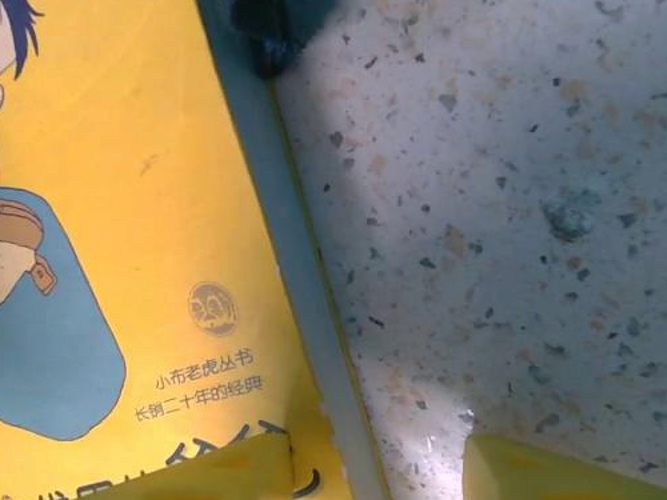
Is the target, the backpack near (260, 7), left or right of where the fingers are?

left

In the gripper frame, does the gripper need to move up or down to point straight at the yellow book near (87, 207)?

up

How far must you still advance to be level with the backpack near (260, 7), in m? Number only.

0.020

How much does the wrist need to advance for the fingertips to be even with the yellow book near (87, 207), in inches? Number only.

0.7

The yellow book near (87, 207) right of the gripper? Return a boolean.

False

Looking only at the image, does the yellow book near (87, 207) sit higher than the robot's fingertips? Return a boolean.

True

